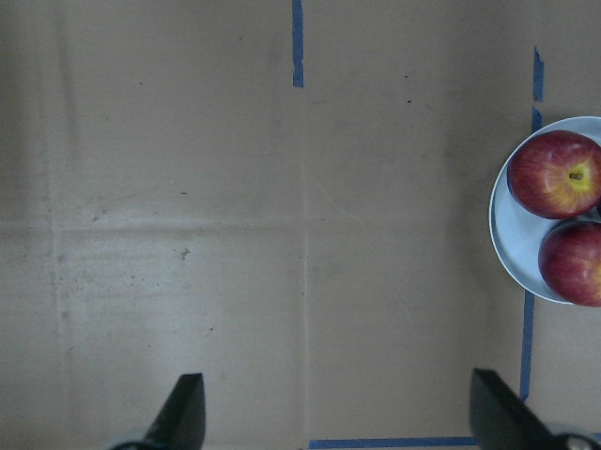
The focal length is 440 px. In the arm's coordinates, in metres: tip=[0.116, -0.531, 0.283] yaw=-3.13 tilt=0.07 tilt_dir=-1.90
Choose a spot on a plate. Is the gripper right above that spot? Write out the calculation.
Plate: at (518, 232)
Where the gripper would land: (310, 272)
Error right in the image ≈ 0.206 m
Error up in the image ≈ 0.037 m
Image right, in the arm's axes = (cos(yaw), sin(yaw)) = (cos(-3.13), sin(-3.13)) = (-1.000, -0.012)
Image up, in the arm's axes = (-sin(yaw), cos(yaw)) = (0.012, -1.000)
Move = error right × image right + error up × image up = 0.206 × (-1.000, -0.012) + 0.037 × (0.012, -1.000) = (-0.206, -0.039) m
Goal = tip + move = (0.116, -0.531) + (-0.206, -0.039) = (-0.090, -0.570) m
Length of the move = √((-0.206)² + (-0.039)²) = 0.210 m
Lined up (within 0.02 m)? 0.210 ≥ 0.02, so no
